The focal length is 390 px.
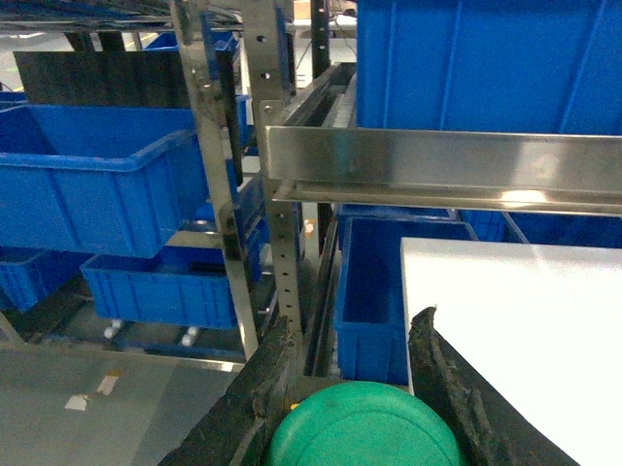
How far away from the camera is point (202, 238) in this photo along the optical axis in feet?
2.389

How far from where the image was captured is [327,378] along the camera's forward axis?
812mm

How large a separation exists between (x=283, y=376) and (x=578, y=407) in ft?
1.382

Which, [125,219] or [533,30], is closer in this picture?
[533,30]

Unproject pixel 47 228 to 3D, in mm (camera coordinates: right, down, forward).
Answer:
(-432, -13, 621)

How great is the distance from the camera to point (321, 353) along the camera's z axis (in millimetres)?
910

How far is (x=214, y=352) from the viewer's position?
99.3cm

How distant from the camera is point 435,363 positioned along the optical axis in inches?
2.98

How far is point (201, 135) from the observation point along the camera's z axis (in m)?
0.607

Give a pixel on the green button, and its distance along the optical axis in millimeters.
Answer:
[365,428], 68 millimeters

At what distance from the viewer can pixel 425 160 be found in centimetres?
47.2

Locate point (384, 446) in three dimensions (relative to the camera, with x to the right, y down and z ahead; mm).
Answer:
(12, 36, 67)

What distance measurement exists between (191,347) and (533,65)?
939 millimetres

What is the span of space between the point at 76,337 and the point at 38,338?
0.303ft

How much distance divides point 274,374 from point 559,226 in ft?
4.288

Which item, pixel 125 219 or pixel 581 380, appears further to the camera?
pixel 125 219

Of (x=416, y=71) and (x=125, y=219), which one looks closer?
(x=416, y=71)

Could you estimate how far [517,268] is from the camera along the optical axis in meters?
0.532
